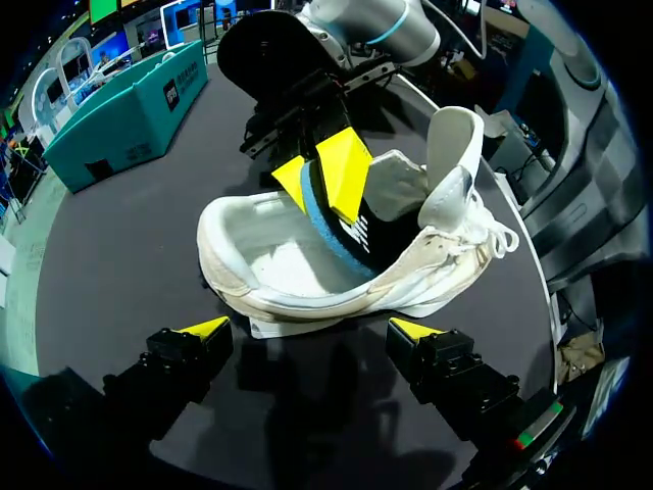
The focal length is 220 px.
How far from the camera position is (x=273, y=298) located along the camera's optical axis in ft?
0.337

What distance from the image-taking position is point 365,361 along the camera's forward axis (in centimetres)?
16.8

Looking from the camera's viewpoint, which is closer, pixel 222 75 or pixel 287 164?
pixel 287 164

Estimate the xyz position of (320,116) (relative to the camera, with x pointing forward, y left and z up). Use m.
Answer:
(0.107, -0.001, 0.072)

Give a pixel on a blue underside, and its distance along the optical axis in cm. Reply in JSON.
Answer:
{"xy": [329, 234], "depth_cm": 9.6}

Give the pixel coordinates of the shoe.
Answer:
(306, 277)

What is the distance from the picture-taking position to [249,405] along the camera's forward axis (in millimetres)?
141

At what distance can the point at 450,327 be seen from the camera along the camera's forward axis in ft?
0.609

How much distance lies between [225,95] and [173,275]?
41.1cm

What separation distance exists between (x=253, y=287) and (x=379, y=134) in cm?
33.3

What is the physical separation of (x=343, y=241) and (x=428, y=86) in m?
3.104

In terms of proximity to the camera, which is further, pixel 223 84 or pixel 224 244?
pixel 223 84

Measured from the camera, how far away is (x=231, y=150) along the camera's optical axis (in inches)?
10.78

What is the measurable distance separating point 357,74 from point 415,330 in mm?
155

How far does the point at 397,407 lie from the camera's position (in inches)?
5.80

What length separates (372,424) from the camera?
140mm

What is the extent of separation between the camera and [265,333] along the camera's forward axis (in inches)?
6.56

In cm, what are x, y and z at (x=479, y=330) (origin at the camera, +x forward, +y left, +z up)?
(18.4, -18.4, -9.9)

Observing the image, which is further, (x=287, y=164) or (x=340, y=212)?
(x=287, y=164)
